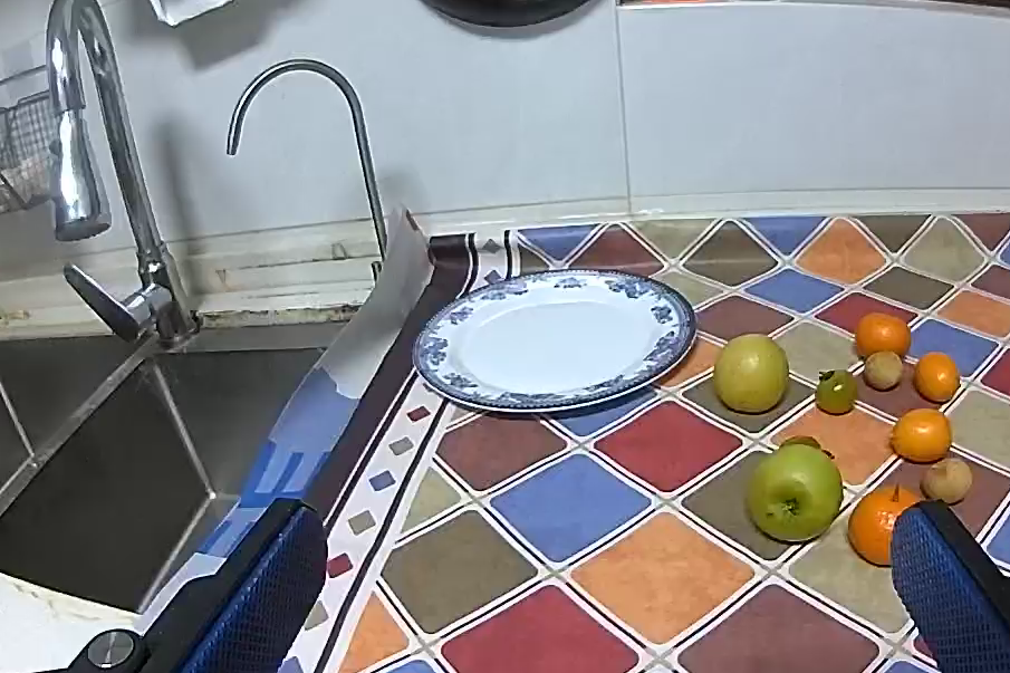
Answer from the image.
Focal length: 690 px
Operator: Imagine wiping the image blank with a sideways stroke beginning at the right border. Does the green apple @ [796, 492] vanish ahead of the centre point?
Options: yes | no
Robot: yes
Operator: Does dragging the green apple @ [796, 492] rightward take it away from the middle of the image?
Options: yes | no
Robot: yes
